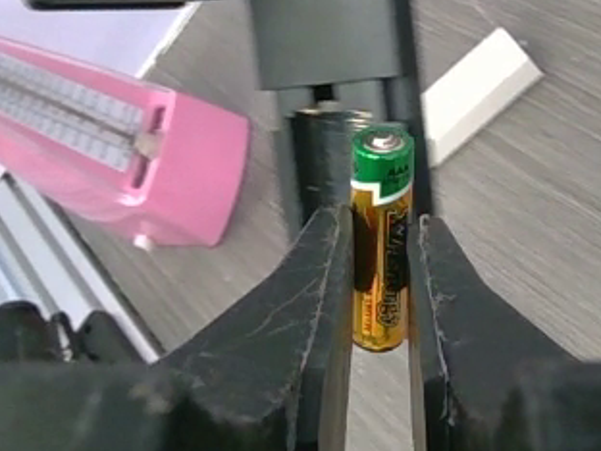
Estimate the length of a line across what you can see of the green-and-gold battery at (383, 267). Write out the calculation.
Actual size ≈ 4.0 cm
Edge pixels: (383, 124), (383, 351)
Apparent size = 351 - 124 = 227 px
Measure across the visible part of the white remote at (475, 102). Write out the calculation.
Actual size ≈ 3.8 cm
Edge pixels: (447, 70), (491, 121)
Apparent size = sqrt((491 - 447)^2 + (121 - 70)^2) = 67 px
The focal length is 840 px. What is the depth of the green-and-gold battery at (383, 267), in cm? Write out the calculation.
Depth = focal length * actual size / apparent size = 840 * 4.0 / 227 = 14.8 cm
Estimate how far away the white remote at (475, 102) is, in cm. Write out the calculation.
Depth = focal length * actual size / apparent size = 840 * 3.8 / 67 = 47.6 cm
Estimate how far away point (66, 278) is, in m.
0.62
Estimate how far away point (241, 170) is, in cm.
56.5
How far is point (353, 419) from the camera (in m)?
0.45
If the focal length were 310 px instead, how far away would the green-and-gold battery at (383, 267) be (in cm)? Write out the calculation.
Depth = focal length * actual size / apparent size = 310 * 4.0 / 227 = 5.5 cm
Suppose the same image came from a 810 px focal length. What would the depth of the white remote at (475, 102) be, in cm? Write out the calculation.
Depth = focal length * actual size / apparent size = 810 * 3.8 / 67 = 45.9 cm
